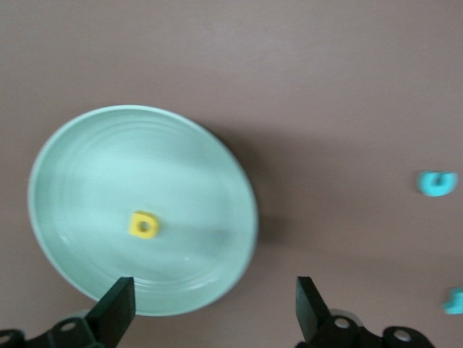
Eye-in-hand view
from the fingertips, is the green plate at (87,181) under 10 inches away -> Yes
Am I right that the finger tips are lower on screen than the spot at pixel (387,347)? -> No
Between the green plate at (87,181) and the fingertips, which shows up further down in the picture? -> The fingertips
